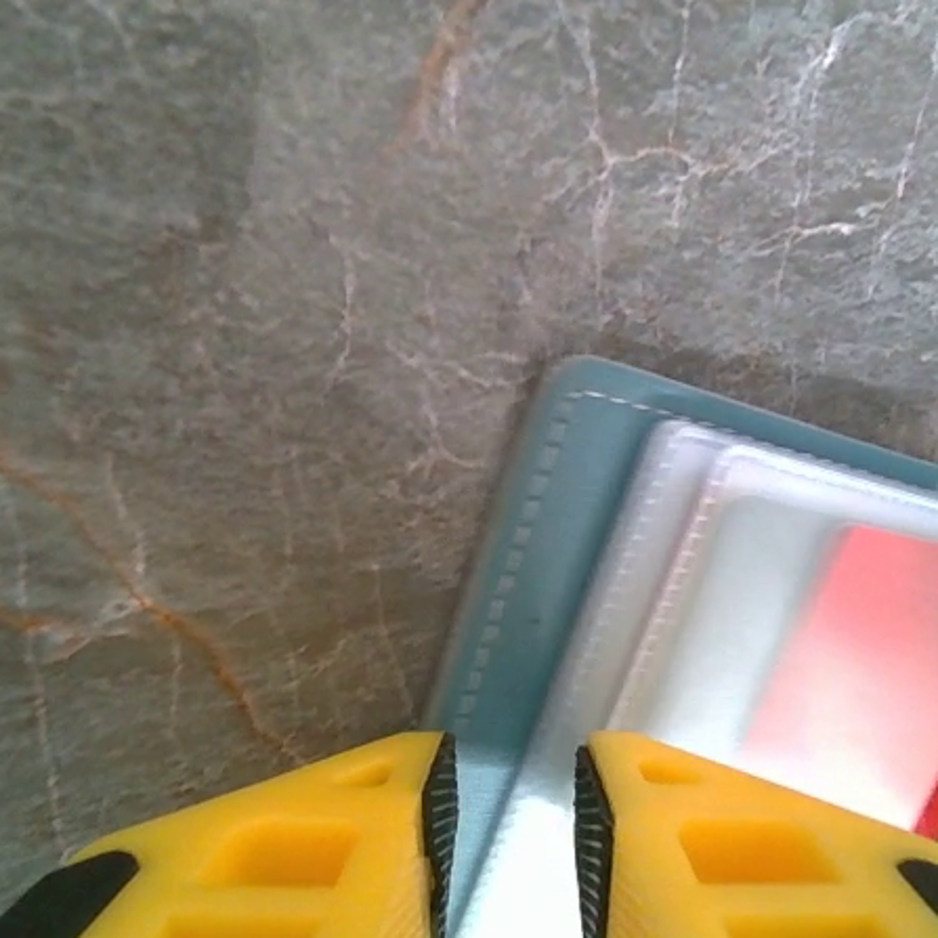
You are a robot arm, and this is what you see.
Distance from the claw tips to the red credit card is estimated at 65 mm.
